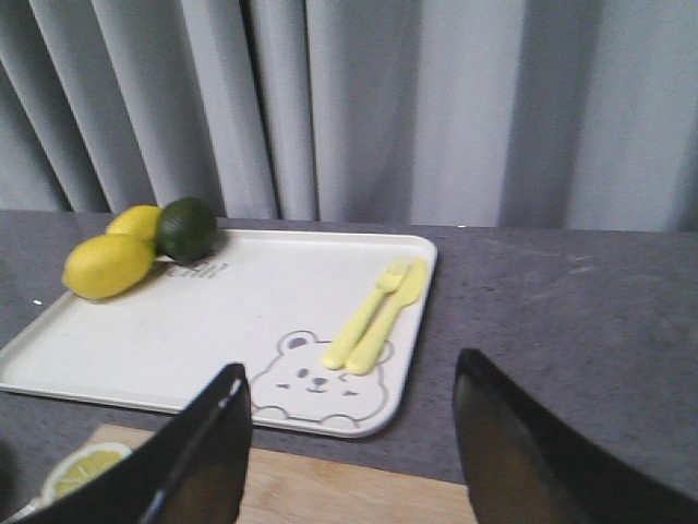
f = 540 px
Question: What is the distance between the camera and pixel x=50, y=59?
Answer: Approximately 0.692 m.

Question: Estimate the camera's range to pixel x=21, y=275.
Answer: Approximately 0.640 m.

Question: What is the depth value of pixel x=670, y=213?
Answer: Approximately 0.569 m.

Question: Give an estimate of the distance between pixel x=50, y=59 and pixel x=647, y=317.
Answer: Approximately 0.739 m.

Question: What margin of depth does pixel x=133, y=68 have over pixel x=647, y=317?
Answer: Approximately 0.165 m.

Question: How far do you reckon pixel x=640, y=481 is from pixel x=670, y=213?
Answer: Approximately 0.591 m.

